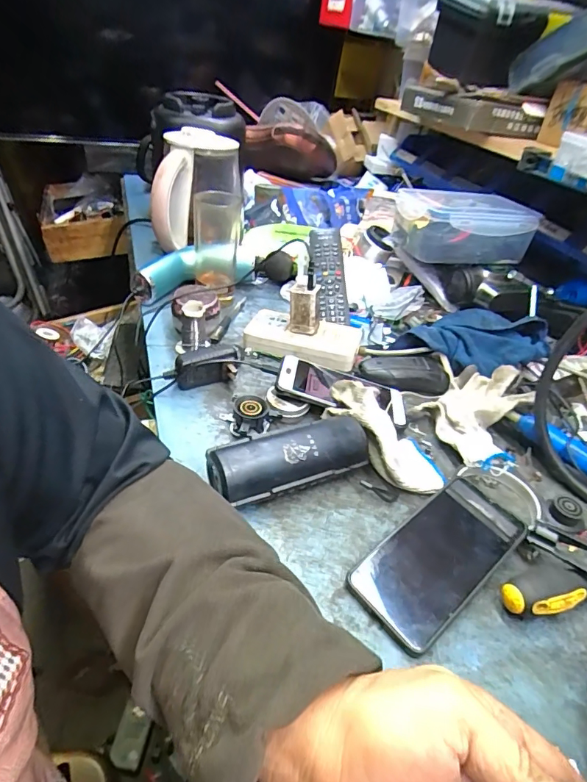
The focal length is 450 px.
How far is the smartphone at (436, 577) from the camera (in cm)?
37.7
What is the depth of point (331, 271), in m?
0.669
